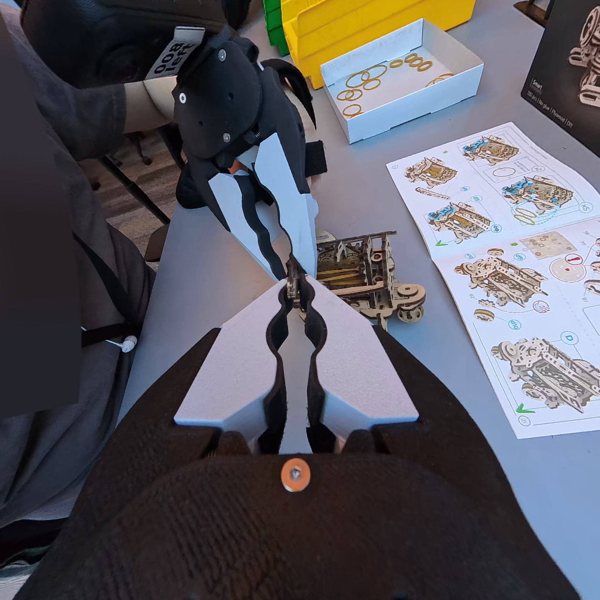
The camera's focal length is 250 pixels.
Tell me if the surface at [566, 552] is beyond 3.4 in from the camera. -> yep
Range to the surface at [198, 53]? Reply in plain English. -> About 6.0 in.
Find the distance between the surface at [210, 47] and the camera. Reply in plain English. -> 5.9 in, roughly.
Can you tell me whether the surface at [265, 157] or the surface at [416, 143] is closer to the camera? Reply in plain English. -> The surface at [265, 157] is nearer.
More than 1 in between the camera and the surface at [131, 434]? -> yep
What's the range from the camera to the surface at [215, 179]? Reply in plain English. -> Roughly 7.4 in.
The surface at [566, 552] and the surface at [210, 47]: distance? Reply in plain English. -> Straight line: 14.0 in.
